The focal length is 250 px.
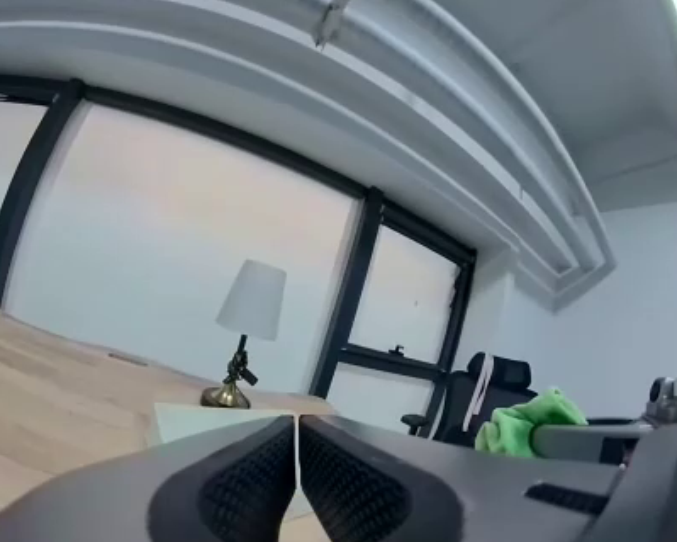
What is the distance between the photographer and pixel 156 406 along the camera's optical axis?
32.7cm

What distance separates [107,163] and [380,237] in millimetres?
1404

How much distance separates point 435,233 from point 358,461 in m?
1.62

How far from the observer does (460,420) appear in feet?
3.84

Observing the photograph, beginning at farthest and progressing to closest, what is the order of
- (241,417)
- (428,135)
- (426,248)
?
(426,248)
(428,135)
(241,417)

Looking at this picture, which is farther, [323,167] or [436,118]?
[323,167]

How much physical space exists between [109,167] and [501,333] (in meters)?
2.28

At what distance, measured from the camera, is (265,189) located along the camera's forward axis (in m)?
1.17

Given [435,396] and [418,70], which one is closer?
[418,70]

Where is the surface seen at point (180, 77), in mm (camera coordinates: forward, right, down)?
(750, -567, -769)

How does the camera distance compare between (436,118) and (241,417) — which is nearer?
(241,417)

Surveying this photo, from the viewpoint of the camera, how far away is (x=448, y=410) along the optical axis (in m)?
1.23

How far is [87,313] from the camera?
0.76 m

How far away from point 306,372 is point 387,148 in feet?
3.64

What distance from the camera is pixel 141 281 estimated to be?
88.7cm

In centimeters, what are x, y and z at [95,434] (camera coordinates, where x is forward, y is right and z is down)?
(24.1, -36.9, 25.3)

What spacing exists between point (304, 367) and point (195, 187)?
3.283 ft

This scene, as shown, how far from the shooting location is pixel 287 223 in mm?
1204

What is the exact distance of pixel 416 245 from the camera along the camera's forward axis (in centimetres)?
153.1

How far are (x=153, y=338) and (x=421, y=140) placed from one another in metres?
1.52

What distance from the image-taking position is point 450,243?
63.65 inches

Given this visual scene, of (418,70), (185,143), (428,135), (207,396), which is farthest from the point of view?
(428,135)

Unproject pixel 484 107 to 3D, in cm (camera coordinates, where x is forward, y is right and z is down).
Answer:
(93.7, 61.8, -67.1)
